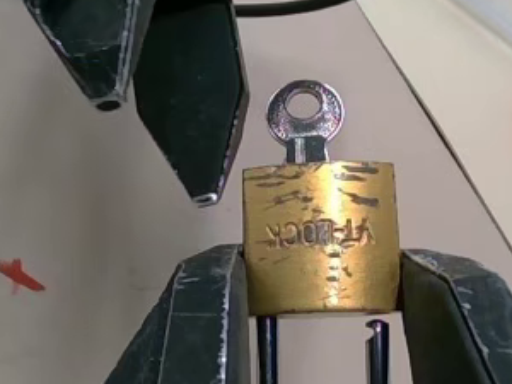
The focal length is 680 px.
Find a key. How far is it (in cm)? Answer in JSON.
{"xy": [301, 123], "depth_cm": 11.8}
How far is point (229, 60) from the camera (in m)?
0.163
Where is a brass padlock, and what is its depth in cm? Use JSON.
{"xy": [323, 236], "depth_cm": 10.5}
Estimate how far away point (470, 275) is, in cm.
8.6
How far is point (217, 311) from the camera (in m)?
0.079
